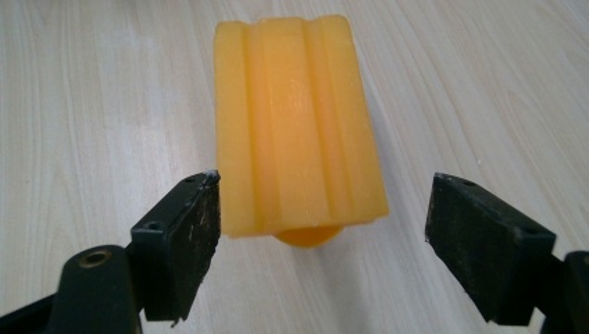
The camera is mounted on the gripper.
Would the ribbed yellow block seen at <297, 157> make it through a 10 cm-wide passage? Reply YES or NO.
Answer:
YES
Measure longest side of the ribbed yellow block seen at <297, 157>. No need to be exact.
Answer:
The length of the ribbed yellow block seen at <297, 157> is about 12 cm.
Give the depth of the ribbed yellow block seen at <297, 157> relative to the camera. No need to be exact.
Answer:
The z-distance from the camera to the ribbed yellow block seen at <297, 157> is 13 cm.
